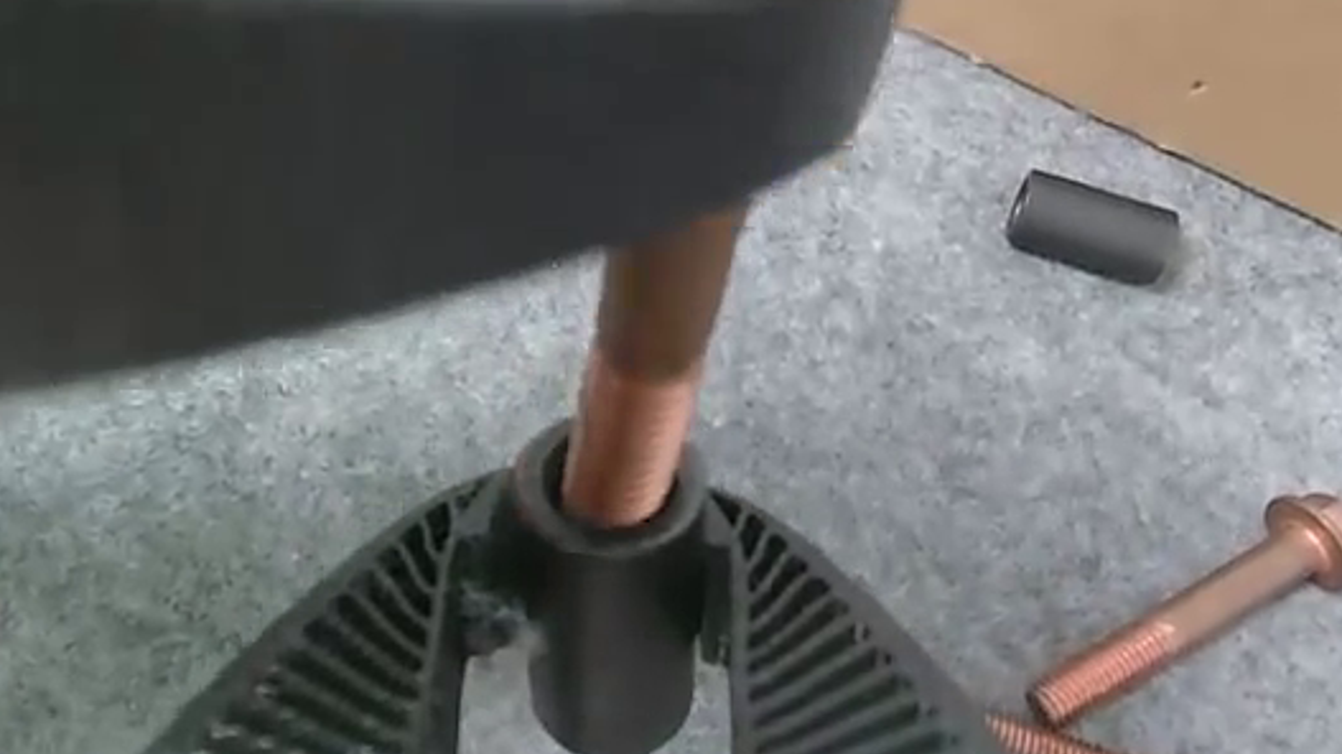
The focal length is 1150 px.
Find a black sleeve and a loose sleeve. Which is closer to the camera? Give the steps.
Black sleeve: at (604, 653), depth ≈ 11.7 cm
Loose sleeve: at (1088, 230), depth ≈ 25.7 cm
Depths: 11.7 < 25.7
Closer to the camera: black sleeve
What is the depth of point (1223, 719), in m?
0.22
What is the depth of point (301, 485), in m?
0.24
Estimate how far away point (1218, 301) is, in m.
0.27
